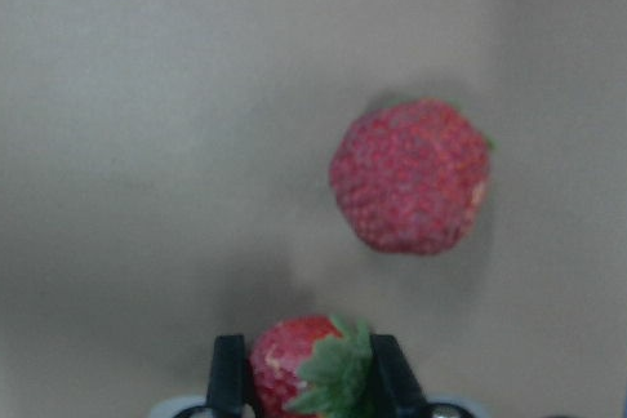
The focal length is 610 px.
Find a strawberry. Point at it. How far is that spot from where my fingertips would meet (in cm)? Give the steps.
Where the fingertips would meet: pixel (308, 375), depth: about 15.9 cm
Strawberry: pixel (410, 164), depth: about 11.0 cm
Forward = object depth - fingertip depth = 11.0 - 15.9 = -4.9 cm
Right of the fingertips: about 1.5 cm
Down from the fingertips: about -5.0 cm
Distance = sqrt(forward^2 + right^2 + down^2) = sqrt((-4.9)^2 + 1.5^2 + (-5.0)^2) = 7.2 cm
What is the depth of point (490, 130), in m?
0.136
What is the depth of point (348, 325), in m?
0.144
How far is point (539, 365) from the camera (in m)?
0.156
